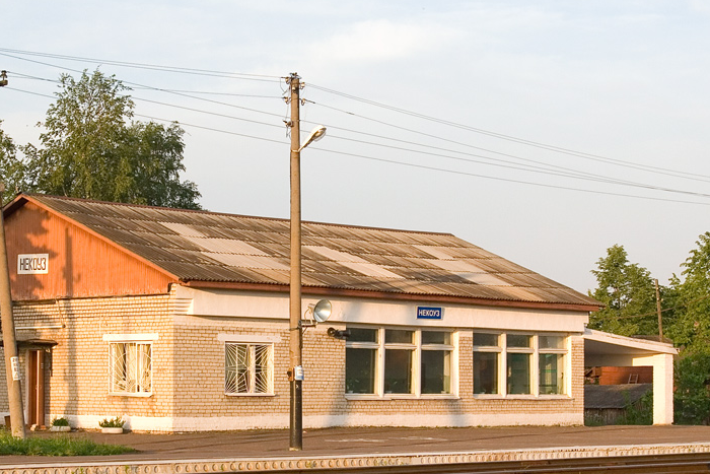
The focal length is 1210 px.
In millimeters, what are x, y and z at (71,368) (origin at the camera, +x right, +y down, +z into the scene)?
(-7485, 3474, 31308)

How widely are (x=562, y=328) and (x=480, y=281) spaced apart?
111 inches

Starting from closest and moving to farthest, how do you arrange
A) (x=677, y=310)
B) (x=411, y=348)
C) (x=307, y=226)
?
(x=411, y=348) < (x=307, y=226) < (x=677, y=310)

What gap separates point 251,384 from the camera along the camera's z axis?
98.3ft

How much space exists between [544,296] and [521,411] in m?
3.55

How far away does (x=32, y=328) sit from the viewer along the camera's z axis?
32.8 meters

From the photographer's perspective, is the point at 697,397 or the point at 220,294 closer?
the point at 220,294

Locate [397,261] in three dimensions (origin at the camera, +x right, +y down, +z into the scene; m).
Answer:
(1.29, 0.76, 37.55)

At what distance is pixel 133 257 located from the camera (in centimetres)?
2962

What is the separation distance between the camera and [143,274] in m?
29.4

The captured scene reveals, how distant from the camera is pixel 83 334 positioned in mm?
31185

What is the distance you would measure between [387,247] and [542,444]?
44.2 feet

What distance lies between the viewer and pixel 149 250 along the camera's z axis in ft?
99.0

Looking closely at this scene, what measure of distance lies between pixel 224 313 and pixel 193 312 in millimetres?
945

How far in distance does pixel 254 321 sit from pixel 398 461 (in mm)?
8685

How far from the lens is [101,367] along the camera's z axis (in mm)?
30531

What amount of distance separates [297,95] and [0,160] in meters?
42.0

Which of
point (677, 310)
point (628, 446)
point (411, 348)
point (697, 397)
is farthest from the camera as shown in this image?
point (677, 310)

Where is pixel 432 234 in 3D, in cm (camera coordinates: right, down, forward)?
(279, -6, 4406)

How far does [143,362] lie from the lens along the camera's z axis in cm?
2933

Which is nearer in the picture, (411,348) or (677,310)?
(411,348)

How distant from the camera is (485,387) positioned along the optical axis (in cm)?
3504

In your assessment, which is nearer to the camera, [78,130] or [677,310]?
[78,130]
